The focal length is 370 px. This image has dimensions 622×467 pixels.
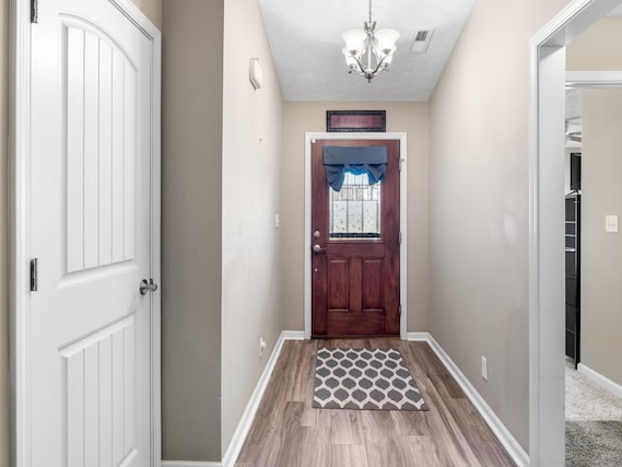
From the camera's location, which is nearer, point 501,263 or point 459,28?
point 501,263

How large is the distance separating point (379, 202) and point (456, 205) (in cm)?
98

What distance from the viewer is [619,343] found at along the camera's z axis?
2.42 m

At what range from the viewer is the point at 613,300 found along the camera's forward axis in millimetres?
2472

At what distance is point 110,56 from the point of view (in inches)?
51.8

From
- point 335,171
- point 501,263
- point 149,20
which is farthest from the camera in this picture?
point 335,171

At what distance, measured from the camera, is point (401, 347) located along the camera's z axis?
3447 mm

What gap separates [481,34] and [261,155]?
1634mm

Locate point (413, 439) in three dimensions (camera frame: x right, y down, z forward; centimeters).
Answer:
(55, 110, 194)

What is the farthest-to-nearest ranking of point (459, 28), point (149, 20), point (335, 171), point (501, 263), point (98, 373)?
point (335, 171) > point (459, 28) > point (501, 263) > point (149, 20) > point (98, 373)

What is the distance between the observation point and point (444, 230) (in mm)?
3174

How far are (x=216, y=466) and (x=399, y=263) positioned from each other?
2567mm

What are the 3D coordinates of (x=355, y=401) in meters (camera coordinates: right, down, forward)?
(0.29, 1.08, 2.35)

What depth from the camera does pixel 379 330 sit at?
372cm

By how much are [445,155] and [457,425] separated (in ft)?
6.85

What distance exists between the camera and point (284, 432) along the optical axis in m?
2.02

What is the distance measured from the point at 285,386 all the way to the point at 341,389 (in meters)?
0.40

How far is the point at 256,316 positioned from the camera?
7.93 ft

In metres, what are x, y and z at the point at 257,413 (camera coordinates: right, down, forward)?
(-0.32, 1.09, 2.22)

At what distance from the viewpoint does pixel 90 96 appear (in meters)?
1.21

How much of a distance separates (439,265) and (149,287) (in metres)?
2.56

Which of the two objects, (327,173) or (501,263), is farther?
(327,173)
